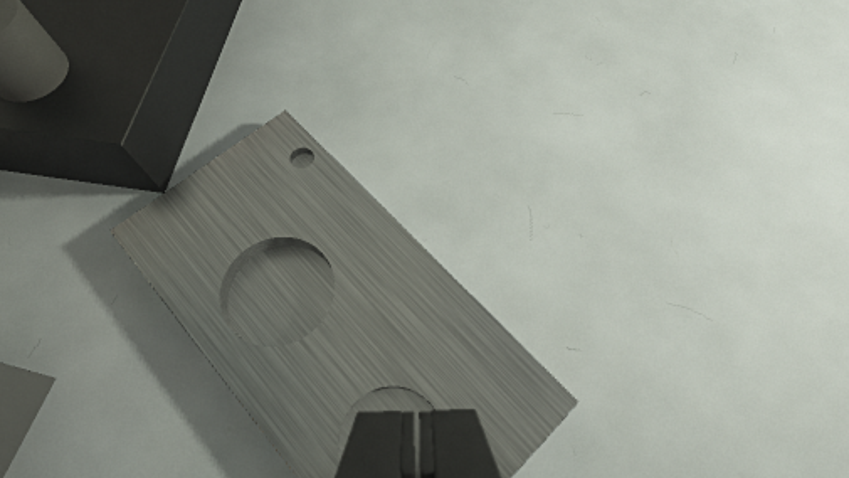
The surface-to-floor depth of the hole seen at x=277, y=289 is 0.010 metres.
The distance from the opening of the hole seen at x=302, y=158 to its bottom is 0.005 metres.
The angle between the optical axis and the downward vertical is 23 deg.
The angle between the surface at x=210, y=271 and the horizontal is 0 deg.
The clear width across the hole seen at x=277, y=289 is 0.046 metres.
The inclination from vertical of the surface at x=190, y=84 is 0 deg.
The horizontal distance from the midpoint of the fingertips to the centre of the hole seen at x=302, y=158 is 0.133 metres.
